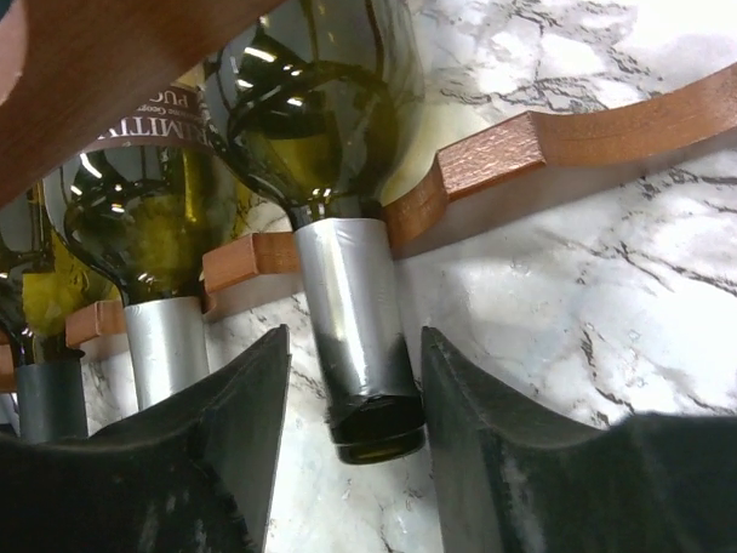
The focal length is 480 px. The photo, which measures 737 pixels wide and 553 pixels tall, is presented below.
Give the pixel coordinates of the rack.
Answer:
[250, 261]

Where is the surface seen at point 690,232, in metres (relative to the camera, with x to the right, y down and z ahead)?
(0.090, -0.012, 0.130)

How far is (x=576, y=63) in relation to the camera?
0.15 metres

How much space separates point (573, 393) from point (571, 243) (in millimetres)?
46

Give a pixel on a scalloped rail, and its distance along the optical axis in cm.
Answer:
(587,130), 12.4 cm

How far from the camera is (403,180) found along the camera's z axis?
183mm

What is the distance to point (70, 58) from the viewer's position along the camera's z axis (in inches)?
2.48

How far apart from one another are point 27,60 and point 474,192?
0.312 feet

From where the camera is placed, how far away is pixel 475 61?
0.17m

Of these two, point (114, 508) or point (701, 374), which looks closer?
point (114, 508)

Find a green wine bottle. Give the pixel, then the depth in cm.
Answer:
[332,142], 13.7 cm

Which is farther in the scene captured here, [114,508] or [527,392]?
[527,392]

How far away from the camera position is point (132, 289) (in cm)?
18.7

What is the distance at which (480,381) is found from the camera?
9.9 cm

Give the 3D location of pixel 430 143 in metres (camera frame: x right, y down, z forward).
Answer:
(0.024, -0.050, 0.179)

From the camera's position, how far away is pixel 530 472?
46 mm

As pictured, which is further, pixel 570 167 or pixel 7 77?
pixel 570 167

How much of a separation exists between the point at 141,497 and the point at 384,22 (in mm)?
137

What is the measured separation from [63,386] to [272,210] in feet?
0.45

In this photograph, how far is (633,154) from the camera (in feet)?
0.40
